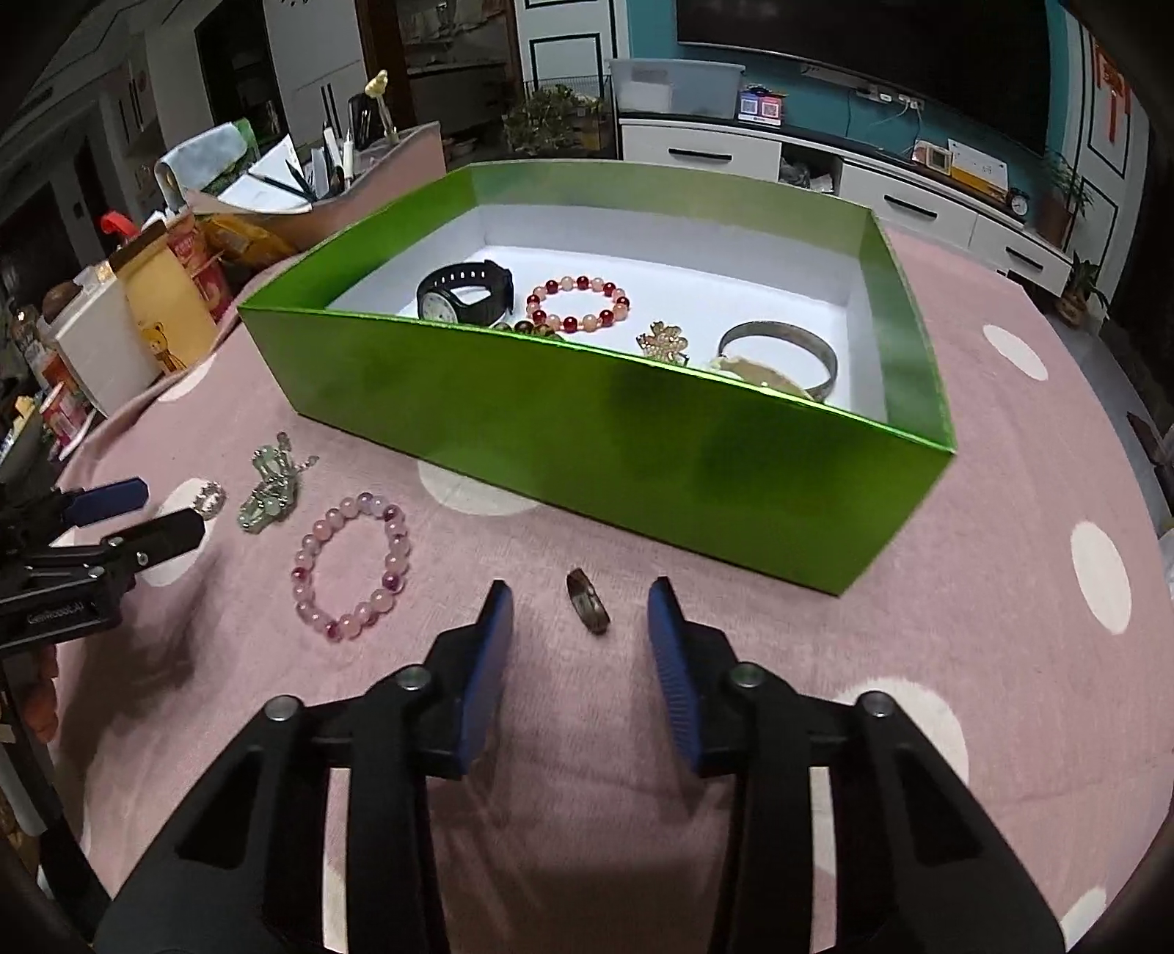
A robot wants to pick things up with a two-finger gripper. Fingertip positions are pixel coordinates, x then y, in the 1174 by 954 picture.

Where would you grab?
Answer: [[578, 305], [640, 339]]

